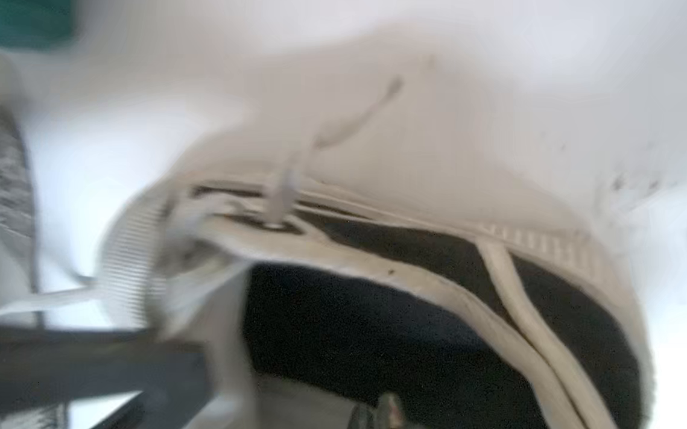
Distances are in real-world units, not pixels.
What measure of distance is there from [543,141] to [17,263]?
320 millimetres

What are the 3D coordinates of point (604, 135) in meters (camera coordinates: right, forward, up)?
(0.102, 0.152, 0.029)

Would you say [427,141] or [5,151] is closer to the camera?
[427,141]

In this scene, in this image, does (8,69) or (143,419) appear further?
(8,69)

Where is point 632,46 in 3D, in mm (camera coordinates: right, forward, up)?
(109, 145, 59)

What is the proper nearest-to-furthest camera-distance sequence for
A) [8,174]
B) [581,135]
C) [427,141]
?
[581,135] < [427,141] < [8,174]

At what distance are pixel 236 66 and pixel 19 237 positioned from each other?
0.617 feet

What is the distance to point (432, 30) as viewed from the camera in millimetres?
174

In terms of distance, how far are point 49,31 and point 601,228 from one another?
0.991 ft

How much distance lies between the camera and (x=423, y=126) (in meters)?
0.177

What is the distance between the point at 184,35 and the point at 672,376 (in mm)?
273

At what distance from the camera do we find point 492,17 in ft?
0.539

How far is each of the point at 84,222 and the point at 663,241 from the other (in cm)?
31.3

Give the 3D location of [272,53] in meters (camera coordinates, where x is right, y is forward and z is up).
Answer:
(-0.035, 0.206, 0.077)

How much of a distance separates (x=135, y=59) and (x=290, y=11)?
104mm

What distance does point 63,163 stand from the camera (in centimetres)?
27.3

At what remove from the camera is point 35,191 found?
11.26 inches

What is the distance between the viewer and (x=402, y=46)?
180 millimetres

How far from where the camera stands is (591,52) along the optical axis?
15.0 cm

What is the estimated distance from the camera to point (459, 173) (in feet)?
0.572

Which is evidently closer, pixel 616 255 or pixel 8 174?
pixel 616 255

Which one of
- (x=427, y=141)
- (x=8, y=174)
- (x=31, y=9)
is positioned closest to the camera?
(x=427, y=141)

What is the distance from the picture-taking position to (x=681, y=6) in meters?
0.138
